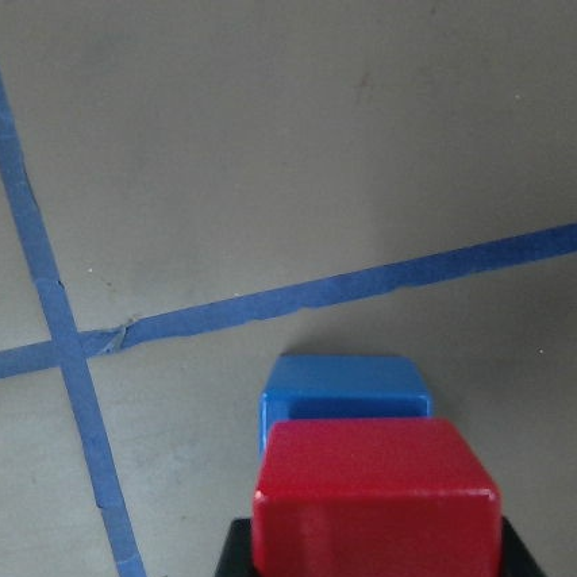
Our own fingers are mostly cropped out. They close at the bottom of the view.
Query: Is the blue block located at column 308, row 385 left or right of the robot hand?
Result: left
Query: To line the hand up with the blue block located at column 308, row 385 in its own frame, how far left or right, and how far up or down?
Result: left: 1.6 cm, then up: 3.6 cm
